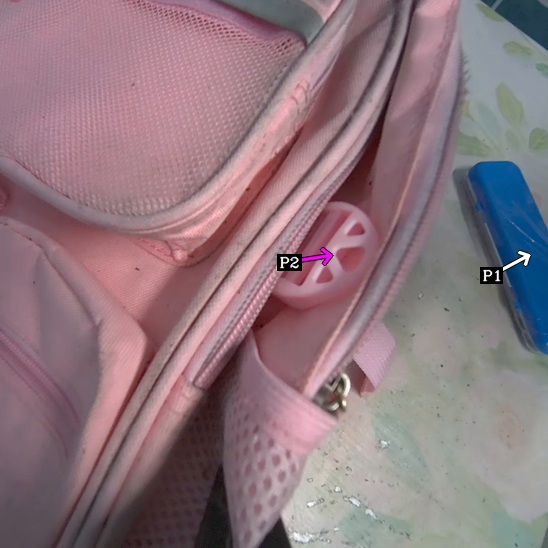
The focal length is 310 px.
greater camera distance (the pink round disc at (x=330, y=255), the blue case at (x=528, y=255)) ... the blue case
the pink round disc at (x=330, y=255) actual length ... 3 centimeters
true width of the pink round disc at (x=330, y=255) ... 2 centimeters
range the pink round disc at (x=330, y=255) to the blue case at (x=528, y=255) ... 27 centimeters
